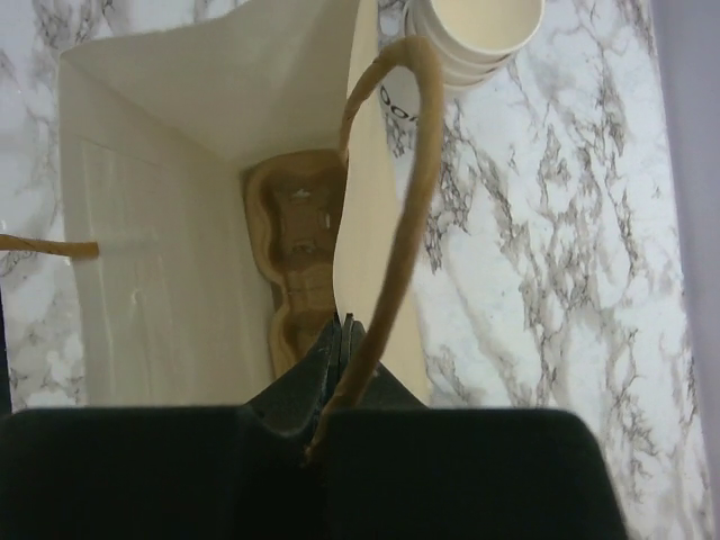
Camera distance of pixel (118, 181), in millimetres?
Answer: The depth is 237 millimetres.
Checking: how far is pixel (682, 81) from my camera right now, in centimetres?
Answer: 52.6 centimetres, roughly.
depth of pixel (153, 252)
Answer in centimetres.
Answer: Somewhere near 25.5 centimetres.
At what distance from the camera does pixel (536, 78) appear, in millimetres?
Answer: About 493 millimetres.
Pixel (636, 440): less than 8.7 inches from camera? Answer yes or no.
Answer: no
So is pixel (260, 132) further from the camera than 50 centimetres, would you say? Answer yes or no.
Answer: no
